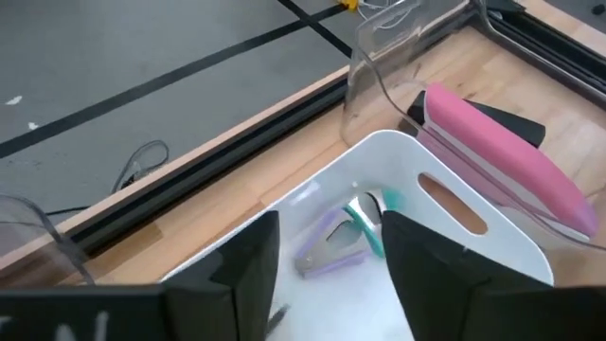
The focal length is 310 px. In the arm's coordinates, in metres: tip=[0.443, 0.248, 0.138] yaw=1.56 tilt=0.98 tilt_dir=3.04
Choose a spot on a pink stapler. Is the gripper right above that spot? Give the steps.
Pink stapler: at (512, 165)
Going straight down, the gripper lands at: (295, 308)
Error right in the image ≈ 0.160 m
Error up in the image ≈ 0.094 m
Image right, in the arm's axes = (cos(yaw), sin(yaw)) = (cos(1.56), sin(1.56)) = (0.011, 1.000)
Image up, in the arm's axes = (-sin(yaw), cos(yaw)) = (-1.000, 0.011)
Move = error right · image right + error up · image up = 0.160 · (0.011, 1.000) + 0.094 · (-1.000, 0.011) = (-0.092, 0.161) m
Target = tip + move = (0.443, 0.248) + (-0.092, 0.161) = (0.351, 0.409) m
Distance to move = √((-0.092)² + 0.161²) = 0.185 m
Lined up (within 0.02 m)? 0.185 ≥ 0.02, so no
